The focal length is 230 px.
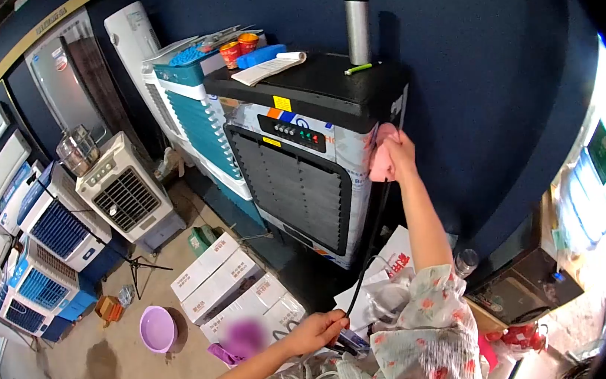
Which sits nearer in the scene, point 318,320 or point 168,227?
point 318,320

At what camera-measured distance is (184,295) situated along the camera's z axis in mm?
763

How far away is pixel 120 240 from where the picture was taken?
1.641 m

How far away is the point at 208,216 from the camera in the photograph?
185.9 centimetres

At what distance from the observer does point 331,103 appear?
442 millimetres

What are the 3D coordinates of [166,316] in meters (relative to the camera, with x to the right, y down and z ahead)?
(-0.926, 0.868, 1.175)

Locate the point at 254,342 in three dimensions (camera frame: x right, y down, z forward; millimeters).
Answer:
(-158, 526, 644)

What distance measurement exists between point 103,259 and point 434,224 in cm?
229.1

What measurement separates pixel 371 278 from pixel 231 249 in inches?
22.19

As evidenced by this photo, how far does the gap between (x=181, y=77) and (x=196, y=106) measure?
158 millimetres

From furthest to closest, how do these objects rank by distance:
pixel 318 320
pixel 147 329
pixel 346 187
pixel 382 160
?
pixel 147 329 → pixel 346 187 → pixel 382 160 → pixel 318 320

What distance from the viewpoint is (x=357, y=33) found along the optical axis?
0.488m

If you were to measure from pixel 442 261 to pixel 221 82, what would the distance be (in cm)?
73.5

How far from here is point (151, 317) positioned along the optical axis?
1.196 metres

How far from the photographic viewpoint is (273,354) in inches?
11.89

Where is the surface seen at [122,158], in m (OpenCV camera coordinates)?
(-1.140, -0.212, 1.110)

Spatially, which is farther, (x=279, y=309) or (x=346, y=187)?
(x=279, y=309)

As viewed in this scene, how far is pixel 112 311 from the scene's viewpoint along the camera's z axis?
124.1 centimetres

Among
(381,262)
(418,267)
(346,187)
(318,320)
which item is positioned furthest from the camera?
(381,262)

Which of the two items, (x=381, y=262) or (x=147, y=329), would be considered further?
(x=147, y=329)

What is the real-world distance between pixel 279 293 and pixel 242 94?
669 millimetres

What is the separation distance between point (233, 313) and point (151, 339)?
1122mm

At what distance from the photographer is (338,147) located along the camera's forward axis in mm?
517
